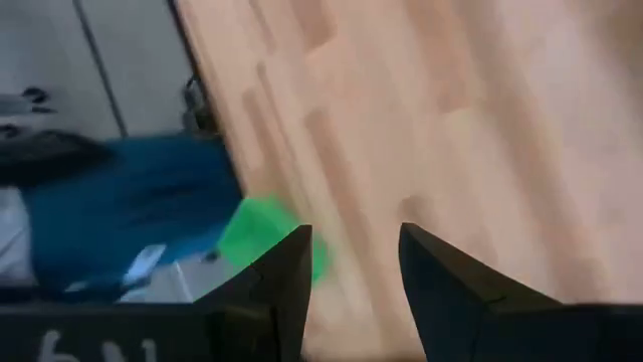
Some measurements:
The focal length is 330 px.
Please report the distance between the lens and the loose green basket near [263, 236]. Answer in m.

Around 0.503 meters.

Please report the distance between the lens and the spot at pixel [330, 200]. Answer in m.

Around 0.461 meters.

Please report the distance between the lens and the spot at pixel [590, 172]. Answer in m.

Around 0.319 meters.

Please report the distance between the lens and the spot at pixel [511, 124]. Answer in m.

Around 0.343 meters.

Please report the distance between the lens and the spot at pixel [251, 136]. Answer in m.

Around 0.506 meters.

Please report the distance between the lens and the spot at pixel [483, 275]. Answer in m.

Around 0.070 meters.

